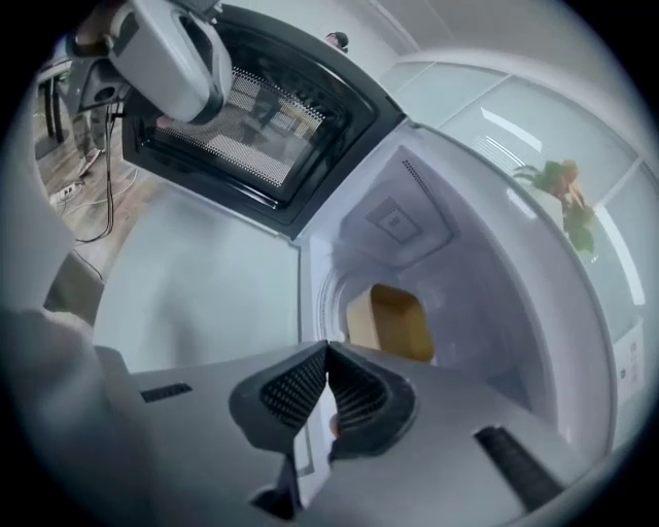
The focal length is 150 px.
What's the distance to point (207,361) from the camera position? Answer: 11.8 centimeters.
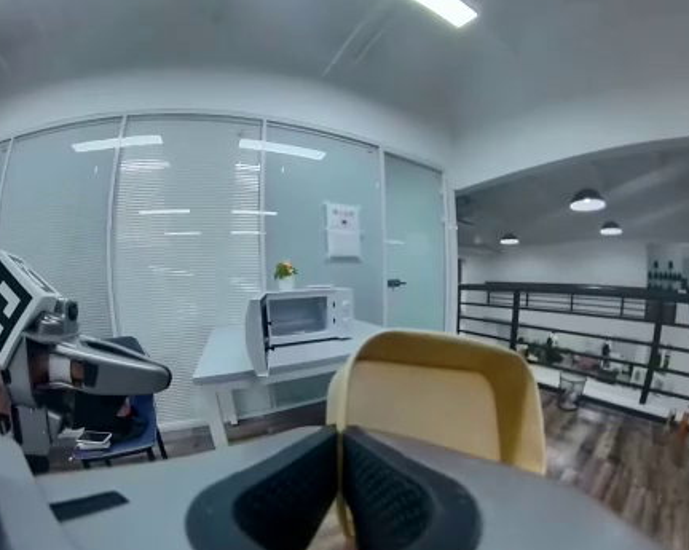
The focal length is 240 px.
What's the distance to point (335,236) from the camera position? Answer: 203.7 centimeters.
